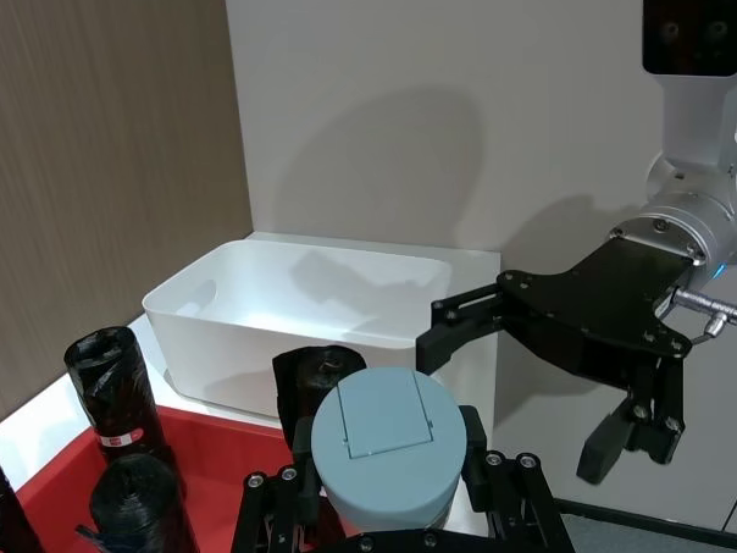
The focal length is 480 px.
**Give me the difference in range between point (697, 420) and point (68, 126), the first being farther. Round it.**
Depth difference is 41 cm.

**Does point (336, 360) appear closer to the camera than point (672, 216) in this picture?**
No

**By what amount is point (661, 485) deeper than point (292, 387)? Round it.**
It's 73 cm farther away.

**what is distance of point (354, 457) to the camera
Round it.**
It's 16 cm away.

